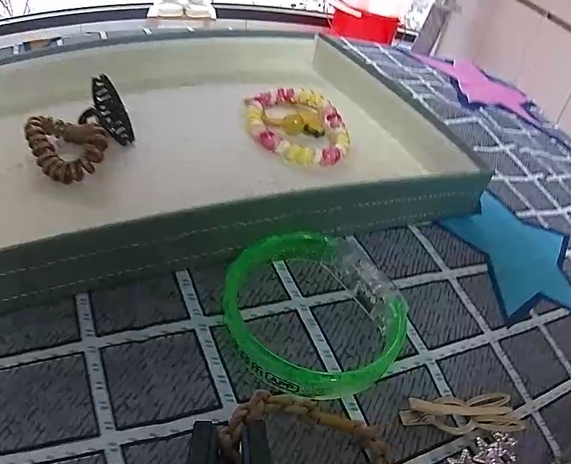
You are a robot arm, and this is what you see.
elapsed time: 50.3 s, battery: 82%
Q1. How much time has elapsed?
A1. The elapsed time is 50.3 s.

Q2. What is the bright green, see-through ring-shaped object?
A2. A plastic bracelet

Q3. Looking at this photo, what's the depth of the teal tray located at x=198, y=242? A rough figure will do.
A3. 17 cm

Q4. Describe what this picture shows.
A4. A shallow tray holding hair ties and a beaded band sits on a dark cloth with a pale grid pattern, with more bands and star-shaped cutouts around it.

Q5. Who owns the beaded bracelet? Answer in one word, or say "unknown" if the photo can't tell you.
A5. Unknown

